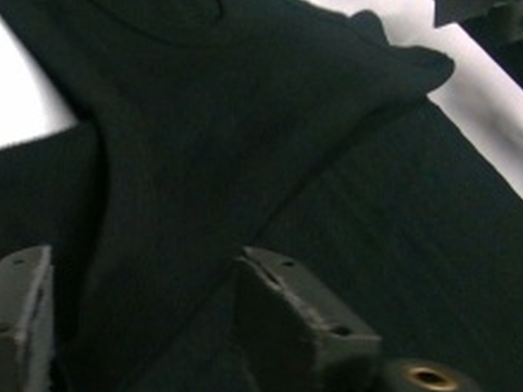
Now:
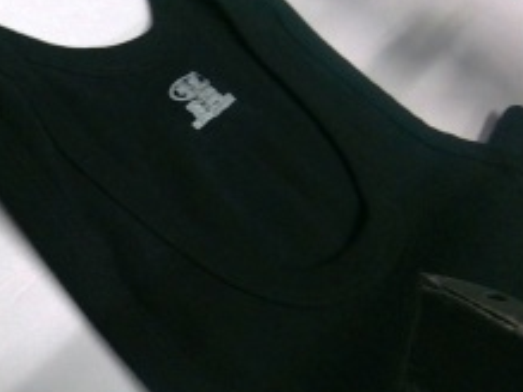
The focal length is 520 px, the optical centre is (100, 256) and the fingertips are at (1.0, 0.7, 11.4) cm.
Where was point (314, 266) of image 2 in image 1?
[172, 25]
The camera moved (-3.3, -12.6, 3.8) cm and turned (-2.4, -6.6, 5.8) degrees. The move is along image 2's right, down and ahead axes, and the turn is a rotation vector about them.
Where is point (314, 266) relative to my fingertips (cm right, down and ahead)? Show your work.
Match in image 1: (172, 25)
Lens distortion: small
Corrected for the turn = (172, 25) rotated by (2.4, 6.6, -5.8) degrees = (210, -16)
Disparity in y = -16 - 266 = -282 px
Pixels from centre = -16 - 256 = -272 px
Depth = (focal length · move down - pixels from centre · move ahead) / disparity = (520 · (-12.6) - (-272) · 3.8) / (-282) = (-6552 - (-1033.6)) / (-282) = -5518.4 / (-282) = 19.6 cm
Right of the camera = (x - centre x) · depth / focal length = (314 - 100) · 19.6 / 520 = 8.1 cm
Down from the camera = (y - centre y) · depth / focal length = (266 - 256) · 19.6 / 520 = 0.4 cm
Offset = (right, down, depth) - fingertips = (8.1, 0.4, 19.6) - (1.0, 0.7, 11.4) = (7.1, -0.3, 8.2) cm
Between the fingers? no
